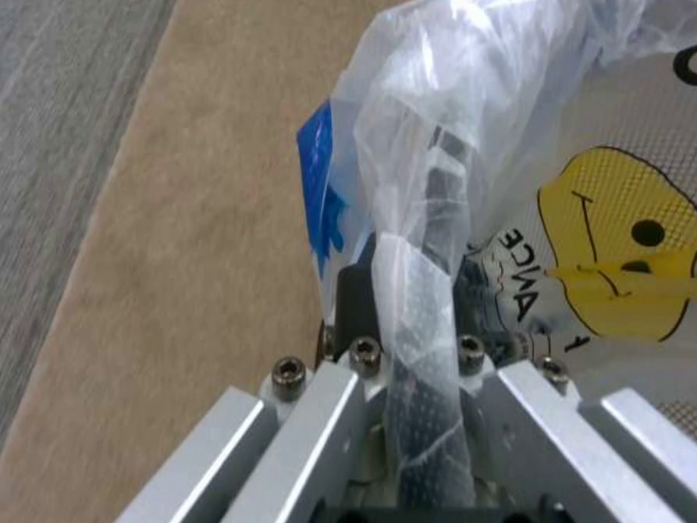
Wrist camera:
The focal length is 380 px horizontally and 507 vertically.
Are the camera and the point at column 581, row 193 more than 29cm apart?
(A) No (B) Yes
(A)
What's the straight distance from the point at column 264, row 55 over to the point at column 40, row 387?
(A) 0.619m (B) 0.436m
(B)
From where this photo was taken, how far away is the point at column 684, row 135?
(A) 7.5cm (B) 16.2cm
(B)
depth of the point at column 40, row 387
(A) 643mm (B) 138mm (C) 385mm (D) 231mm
(C)
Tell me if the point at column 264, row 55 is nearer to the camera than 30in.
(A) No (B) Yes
(B)
